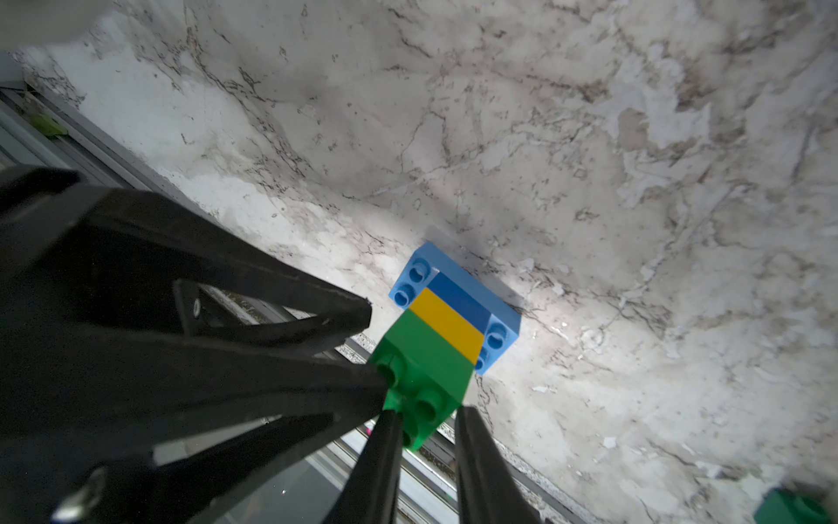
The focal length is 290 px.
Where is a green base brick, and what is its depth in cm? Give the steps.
Location: (423, 366)
Edges: (375, 349), (450, 414)
Size in pixels = sqrt((450 - 375)^2 + (414 - 349)^2) = 99 px
True size: about 3.0 cm
Depth = focal length * true size / size in pixels = 290 * 3.0 / 99 = 8.8 cm
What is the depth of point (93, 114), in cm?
24.5
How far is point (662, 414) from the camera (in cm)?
14.4
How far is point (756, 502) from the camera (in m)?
0.139
